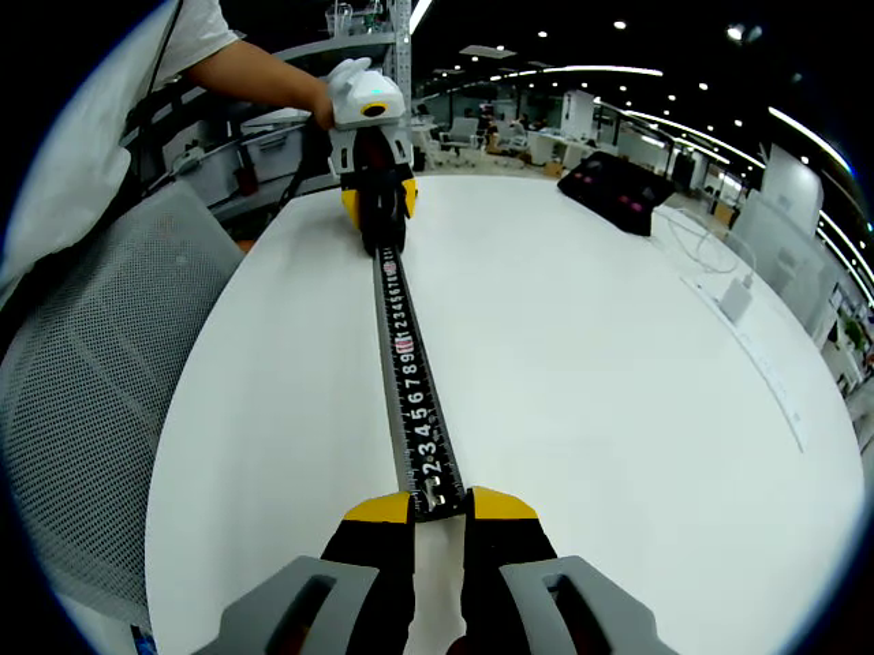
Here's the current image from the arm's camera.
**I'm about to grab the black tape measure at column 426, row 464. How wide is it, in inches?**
1.1 inches

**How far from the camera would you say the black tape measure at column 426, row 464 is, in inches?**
4.9 inches

